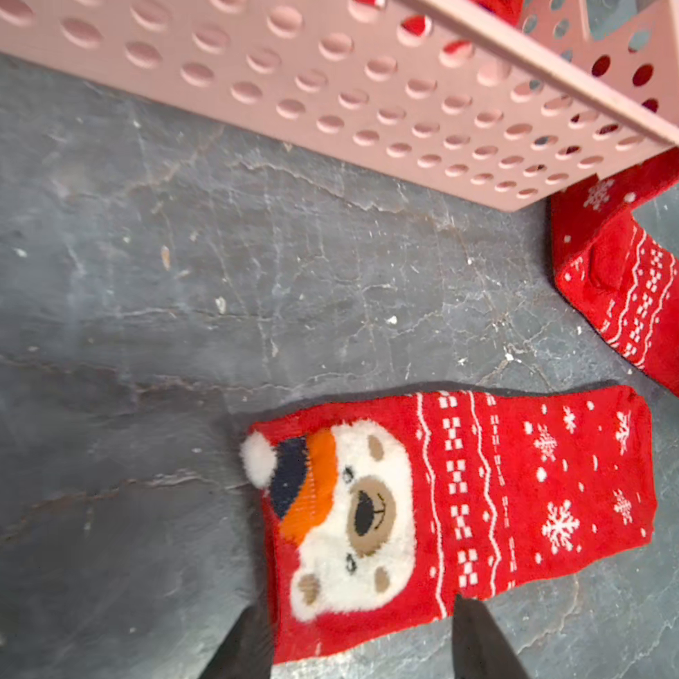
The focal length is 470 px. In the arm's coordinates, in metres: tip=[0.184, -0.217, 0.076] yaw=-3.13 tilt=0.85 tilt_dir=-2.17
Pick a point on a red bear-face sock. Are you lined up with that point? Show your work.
Red bear-face sock: at (437, 495)
Where the gripper would land if it went straight down: (248, 575)
Gap right in the image ≈ 0.075 m
Gap up in the image ≈ 0.020 m
Image right, in the arm's axes = (cos(yaw), sin(yaw)) = (cos(-3.13), sin(-3.13)) = (-1.000, -0.012)
Image up, in the arm's axes = (-sin(yaw), cos(yaw)) = (0.012, -1.000)
Move = gap right × image right + gap up × image up = 0.075 × (-1.000, -0.012) + 0.020 × (0.012, -1.000) = (-0.075, -0.021) m
Goal = tip + move = (0.184, -0.217) + (-0.075, -0.021) = (0.109, -0.238) m
Distance to move = √((-0.075)² + (-0.021)²) = 0.078 m
Lined up (within 0.02 m)? 0.078 ≥ 0.02, so no
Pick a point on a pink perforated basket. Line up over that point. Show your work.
Pink perforated basket: at (492, 112)
Where the gripper would land if it went straight down: (248, 575)
Gap right in the image ≈ 0.059 m
Gap up in the image ≈ 0.141 m
Image right, in the arm's axes = (cos(yaw), sin(yaw)) = (cos(-3.13), sin(-3.13)) = (-1.000, -0.012)
Image up, in the arm's axes = (-sin(yaw), cos(yaw)) = (0.012, -1.000)
Move = gap right × image right + gap up × image up = 0.059 × (-1.000, -0.012) + 0.141 × (0.012, -1.000) = (-0.057, -0.142) m
Goal = tip + move = (0.184, -0.217) + (-0.057, -0.142) = (0.127, -0.359) m
Distance to move = √((-0.057)² + (-0.142)²) = 0.153 m
Lined up before moving (within 0.02 m)? 0.153 ≥ 0.02, so no
